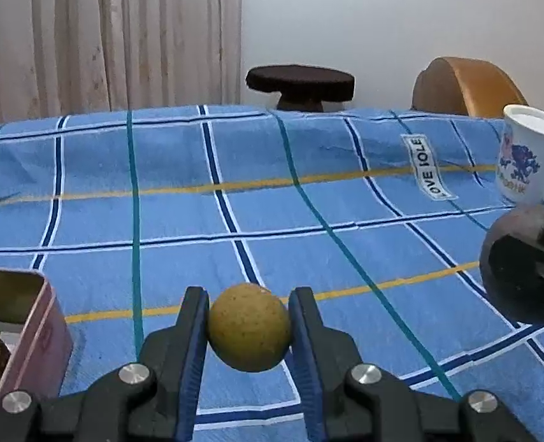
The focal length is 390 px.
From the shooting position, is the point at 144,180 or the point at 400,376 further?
the point at 144,180

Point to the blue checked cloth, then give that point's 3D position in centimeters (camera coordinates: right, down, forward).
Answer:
(178, 219), at (-7.9, -0.1, 32.4)

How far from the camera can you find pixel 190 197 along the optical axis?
358 millimetres

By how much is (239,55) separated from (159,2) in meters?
0.97

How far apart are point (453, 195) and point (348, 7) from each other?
7.479 ft

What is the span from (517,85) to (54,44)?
262.2 cm

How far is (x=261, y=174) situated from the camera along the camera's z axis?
38.3 centimetres

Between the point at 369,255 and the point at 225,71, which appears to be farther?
the point at 225,71

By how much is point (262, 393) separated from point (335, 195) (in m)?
0.23

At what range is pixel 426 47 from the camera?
7.249 ft

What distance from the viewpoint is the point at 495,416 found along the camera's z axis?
64 millimetres

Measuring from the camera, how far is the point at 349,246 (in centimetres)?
30.4

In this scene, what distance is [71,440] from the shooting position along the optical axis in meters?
0.06

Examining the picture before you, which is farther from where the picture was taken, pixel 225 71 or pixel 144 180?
pixel 225 71

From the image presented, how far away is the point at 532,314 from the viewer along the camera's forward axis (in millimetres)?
128

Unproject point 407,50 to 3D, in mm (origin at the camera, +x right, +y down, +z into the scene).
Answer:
(894, -1084, 2259)

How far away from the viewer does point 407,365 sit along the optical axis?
0.660 ft

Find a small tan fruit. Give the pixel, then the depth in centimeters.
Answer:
(249, 327), 10.6 centimeters

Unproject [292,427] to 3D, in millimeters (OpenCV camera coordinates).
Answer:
(11, 98, 167)
